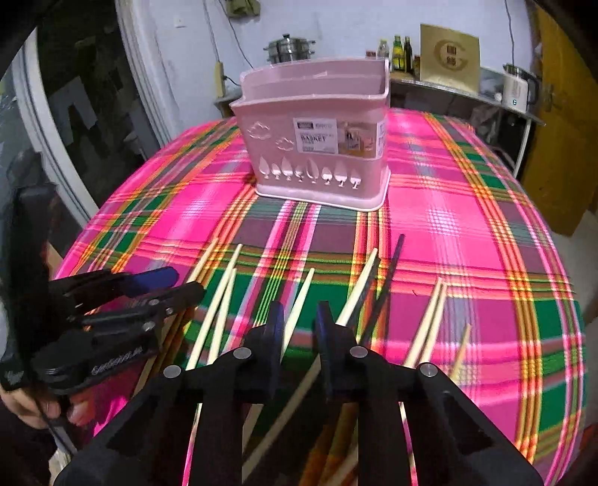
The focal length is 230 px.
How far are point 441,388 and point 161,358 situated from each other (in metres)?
0.181

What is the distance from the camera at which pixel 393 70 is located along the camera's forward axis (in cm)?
96.3

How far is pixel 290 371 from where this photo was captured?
12.8cm

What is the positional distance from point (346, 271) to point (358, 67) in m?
0.210

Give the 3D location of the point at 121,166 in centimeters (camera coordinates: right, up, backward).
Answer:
(-213.6, 102.5, -203.9)

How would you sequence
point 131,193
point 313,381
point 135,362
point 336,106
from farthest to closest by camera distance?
point 131,193
point 336,106
point 313,381
point 135,362

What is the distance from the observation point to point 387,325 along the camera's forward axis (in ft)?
0.449

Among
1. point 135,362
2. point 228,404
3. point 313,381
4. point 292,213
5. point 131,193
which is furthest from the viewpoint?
point 131,193

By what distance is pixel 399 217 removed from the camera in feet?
0.647

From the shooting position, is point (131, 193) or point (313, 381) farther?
point (131, 193)

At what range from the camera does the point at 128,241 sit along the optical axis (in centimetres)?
24.8

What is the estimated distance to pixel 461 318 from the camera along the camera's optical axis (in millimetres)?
126

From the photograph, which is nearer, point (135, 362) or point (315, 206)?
point (135, 362)

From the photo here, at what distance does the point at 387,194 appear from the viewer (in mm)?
222

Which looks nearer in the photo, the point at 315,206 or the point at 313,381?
the point at 313,381

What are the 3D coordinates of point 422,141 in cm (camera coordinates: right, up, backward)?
(20.3, 17.8, -30.3)

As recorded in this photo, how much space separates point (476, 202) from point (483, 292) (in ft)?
0.390

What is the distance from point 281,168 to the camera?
220 mm

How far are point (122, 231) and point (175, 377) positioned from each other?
0.311m

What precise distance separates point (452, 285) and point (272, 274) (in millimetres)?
141

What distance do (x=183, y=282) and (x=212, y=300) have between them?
42mm

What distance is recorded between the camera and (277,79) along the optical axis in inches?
8.66

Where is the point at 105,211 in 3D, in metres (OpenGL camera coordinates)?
(-0.385, 0.081, -0.338)
